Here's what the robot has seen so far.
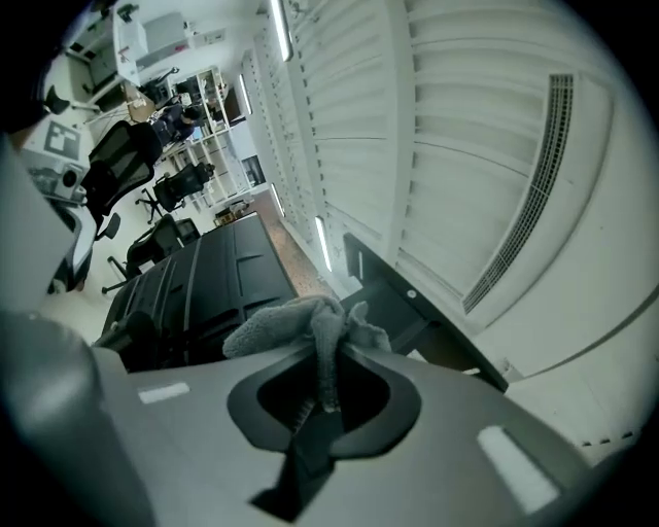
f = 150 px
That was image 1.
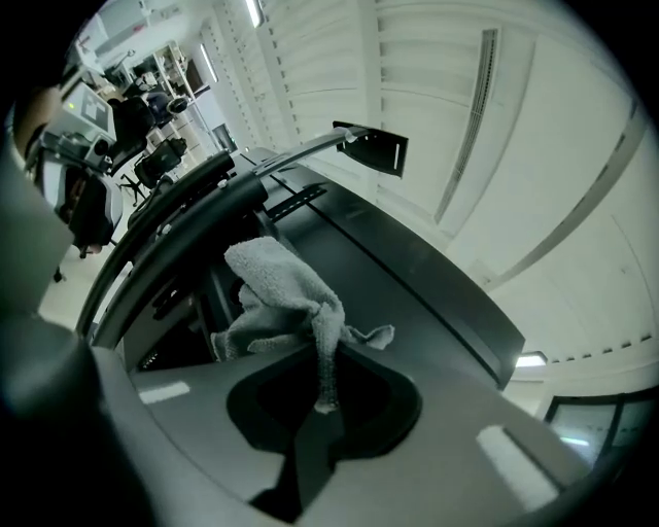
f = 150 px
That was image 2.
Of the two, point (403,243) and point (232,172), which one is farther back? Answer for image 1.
It would be point (232,172).
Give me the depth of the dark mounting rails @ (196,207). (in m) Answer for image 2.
It's roughly 0.15 m from the lens.
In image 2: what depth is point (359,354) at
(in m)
Somewhere near 0.08 m.
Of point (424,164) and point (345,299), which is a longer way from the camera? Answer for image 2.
It would be point (424,164).
